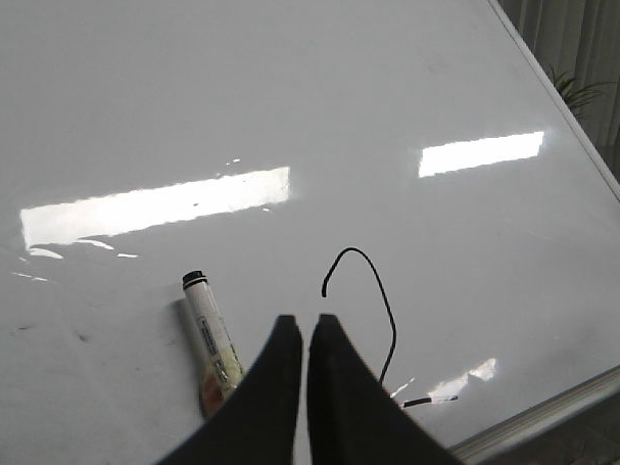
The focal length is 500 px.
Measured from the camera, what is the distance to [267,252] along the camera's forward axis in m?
0.371

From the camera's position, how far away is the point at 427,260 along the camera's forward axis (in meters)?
0.434

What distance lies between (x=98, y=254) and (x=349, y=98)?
0.278 meters

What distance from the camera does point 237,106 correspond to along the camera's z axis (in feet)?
1.377

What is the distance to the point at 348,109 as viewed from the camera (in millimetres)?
476

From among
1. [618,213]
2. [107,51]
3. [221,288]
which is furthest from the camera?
[618,213]

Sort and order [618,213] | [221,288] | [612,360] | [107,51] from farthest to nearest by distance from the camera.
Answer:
[618,213], [612,360], [107,51], [221,288]

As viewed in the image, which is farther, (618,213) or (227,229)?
(618,213)

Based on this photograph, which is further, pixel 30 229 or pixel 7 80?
pixel 7 80

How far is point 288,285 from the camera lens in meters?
0.367

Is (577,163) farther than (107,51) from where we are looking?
Yes

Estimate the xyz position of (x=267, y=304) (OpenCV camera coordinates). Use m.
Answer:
(-0.030, 0.050, 0.354)

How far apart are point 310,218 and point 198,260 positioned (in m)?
0.098

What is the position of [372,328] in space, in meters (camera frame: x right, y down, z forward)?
(0.046, 0.071, 0.380)

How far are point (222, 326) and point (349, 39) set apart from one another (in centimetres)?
35.1

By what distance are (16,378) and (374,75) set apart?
40.7 centimetres

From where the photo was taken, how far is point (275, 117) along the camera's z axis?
0.433 m

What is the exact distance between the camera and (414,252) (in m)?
0.431

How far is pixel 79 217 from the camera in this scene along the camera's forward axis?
32.5 centimetres

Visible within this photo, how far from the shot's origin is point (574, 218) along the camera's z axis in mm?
549

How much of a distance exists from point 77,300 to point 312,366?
245 millimetres

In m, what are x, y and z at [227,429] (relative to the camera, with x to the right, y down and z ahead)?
(-0.011, 0.027, 0.071)

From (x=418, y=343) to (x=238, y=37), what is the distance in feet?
1.017
